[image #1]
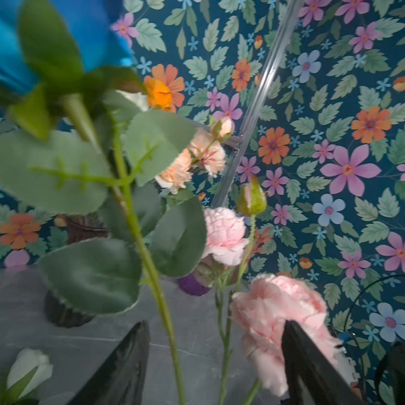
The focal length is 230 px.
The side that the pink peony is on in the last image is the right.
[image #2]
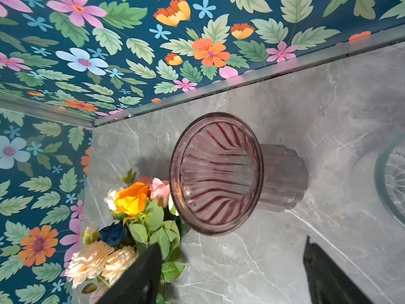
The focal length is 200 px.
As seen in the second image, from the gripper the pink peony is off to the left.
